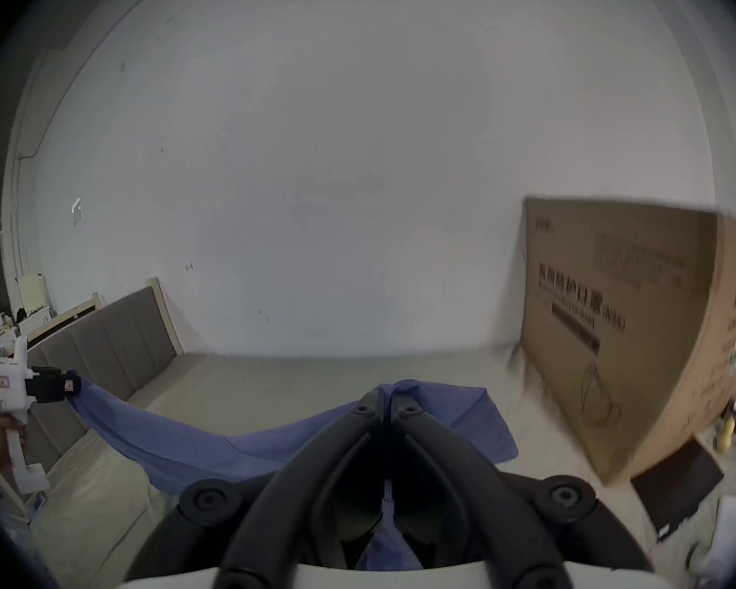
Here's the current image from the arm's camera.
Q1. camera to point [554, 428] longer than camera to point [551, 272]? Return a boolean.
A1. false

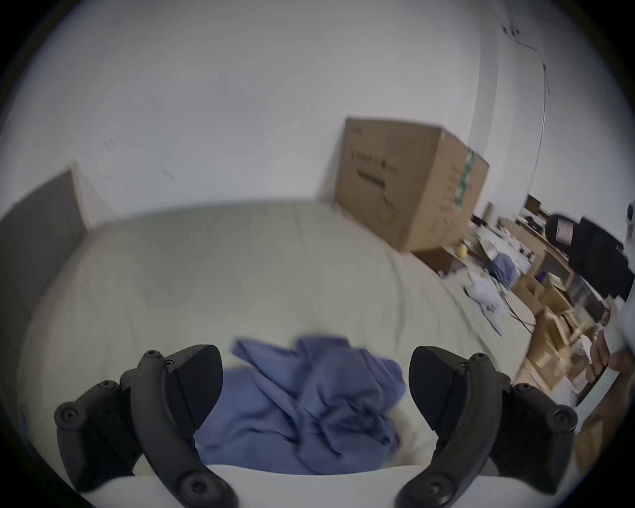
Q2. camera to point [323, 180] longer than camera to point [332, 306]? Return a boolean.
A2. true

